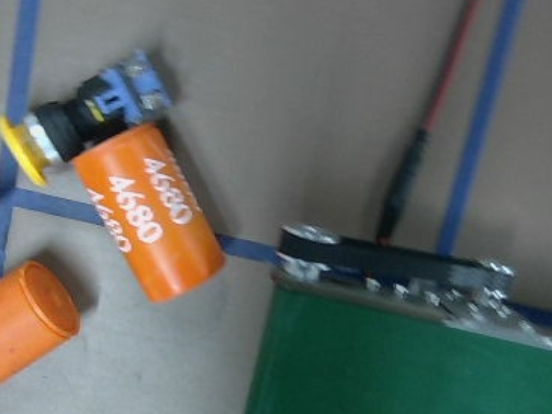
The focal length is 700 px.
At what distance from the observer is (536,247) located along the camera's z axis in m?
0.40

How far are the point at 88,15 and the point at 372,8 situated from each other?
0.476ft

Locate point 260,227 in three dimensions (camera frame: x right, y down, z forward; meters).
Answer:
(-0.008, 0.011, 0.385)

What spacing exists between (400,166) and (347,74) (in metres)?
0.06

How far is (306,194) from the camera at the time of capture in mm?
383

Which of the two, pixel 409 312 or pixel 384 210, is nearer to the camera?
pixel 409 312

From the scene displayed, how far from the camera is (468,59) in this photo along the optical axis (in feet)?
1.24

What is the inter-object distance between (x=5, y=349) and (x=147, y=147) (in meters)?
0.12

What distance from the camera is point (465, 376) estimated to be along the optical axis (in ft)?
1.08

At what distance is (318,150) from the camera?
0.38 m

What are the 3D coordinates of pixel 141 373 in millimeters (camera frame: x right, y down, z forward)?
(-77, 95, 393)

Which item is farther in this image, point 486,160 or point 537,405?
point 486,160

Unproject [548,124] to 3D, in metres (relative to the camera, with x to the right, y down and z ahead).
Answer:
(0.147, -0.044, 0.386)

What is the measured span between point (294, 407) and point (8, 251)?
0.18 metres

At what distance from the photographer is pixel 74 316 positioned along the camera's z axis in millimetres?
371

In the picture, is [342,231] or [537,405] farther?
[342,231]

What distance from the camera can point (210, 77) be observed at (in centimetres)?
37.2

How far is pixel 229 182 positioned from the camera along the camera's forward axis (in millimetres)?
380

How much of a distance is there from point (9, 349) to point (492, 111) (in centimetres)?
27.9

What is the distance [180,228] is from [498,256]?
181 millimetres

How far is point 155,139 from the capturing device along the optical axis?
341mm
